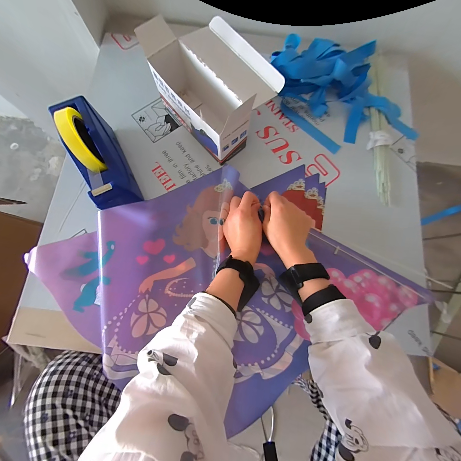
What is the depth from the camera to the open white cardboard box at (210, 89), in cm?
40.3
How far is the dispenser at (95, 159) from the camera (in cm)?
35.7
